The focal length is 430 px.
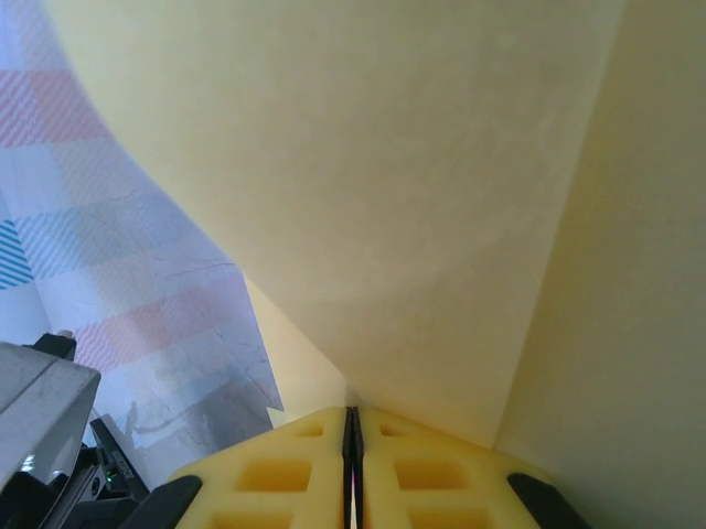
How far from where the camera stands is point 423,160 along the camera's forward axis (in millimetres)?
60

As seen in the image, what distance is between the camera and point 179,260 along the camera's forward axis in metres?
0.146

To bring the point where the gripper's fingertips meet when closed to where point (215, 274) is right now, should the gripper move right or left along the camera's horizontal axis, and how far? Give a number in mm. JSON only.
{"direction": "left", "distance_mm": 41}

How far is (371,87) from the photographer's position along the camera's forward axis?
62mm

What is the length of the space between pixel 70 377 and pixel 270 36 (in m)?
0.088

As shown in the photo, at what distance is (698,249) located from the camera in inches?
1.68

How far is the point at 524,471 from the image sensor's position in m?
0.064

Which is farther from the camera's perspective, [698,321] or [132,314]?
[132,314]

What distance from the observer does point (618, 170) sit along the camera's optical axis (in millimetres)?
45

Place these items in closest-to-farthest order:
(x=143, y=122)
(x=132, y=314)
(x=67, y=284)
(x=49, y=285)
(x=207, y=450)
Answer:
1. (x=143, y=122)
2. (x=207, y=450)
3. (x=132, y=314)
4. (x=67, y=284)
5. (x=49, y=285)

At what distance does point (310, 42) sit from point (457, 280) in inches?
1.70

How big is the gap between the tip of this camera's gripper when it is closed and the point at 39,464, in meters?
0.073

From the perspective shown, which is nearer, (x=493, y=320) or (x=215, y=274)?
(x=493, y=320)

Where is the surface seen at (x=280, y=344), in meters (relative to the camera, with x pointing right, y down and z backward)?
(-0.016, 0.019, -0.104)

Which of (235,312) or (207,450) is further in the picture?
(207,450)

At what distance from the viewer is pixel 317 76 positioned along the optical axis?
69 millimetres

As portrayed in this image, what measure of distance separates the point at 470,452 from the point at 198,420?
0.500 ft

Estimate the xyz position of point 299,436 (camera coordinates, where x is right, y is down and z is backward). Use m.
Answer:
(-0.008, 0.030, -0.075)

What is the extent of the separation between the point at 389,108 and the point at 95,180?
0.585 feet

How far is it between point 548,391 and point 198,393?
153 mm

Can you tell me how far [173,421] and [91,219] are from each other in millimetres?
112

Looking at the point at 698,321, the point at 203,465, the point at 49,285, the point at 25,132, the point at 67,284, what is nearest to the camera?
the point at 698,321

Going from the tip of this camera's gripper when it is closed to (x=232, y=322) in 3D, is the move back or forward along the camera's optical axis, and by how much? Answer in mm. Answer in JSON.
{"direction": "forward", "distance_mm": 37}

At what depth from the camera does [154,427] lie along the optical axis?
0.862 feet

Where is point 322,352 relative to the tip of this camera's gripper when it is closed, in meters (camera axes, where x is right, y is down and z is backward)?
(-0.007, -0.016, -0.001)

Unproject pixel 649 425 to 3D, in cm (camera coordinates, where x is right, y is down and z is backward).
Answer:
(3.6, 1.9, -5.1)

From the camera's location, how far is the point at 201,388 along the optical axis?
0.563 feet
